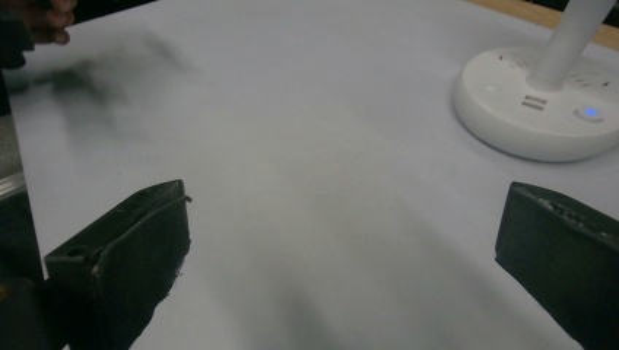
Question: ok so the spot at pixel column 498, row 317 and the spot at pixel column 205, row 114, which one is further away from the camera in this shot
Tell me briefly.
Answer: The spot at pixel column 205, row 114 sits farther back.

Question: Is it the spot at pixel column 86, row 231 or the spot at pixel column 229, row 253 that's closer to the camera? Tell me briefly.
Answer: The spot at pixel column 86, row 231 is in front.

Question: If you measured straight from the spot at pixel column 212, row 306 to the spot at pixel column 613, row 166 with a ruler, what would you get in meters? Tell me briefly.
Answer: 0.282m

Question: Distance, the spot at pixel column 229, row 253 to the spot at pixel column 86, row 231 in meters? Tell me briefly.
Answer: Approximately 0.140m.

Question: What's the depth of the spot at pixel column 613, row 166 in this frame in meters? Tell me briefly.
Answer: Roughly 0.220m.

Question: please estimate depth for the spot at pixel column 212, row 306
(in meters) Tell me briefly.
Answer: About 0.177m.

